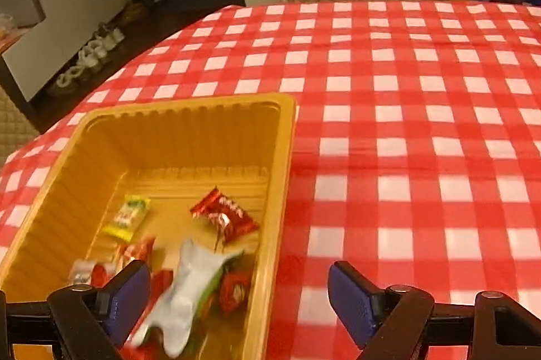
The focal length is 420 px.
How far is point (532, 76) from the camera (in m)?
0.411
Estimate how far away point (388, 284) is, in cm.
28.4
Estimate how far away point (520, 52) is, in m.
0.445
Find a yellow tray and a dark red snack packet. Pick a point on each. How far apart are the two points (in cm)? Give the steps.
Yellow tray: at (173, 151), depth ≈ 40.8 cm
Dark red snack packet: at (217, 206), depth ≈ 35.1 cm
Difference in the image plane ≈ 6.7 cm
Depth difference = 40.8 − 35.1 = 5.7 cm
Distance = √(difference in the image plane² + depth difference²) = √(6.7² + 5.7²) = 8.8 cm
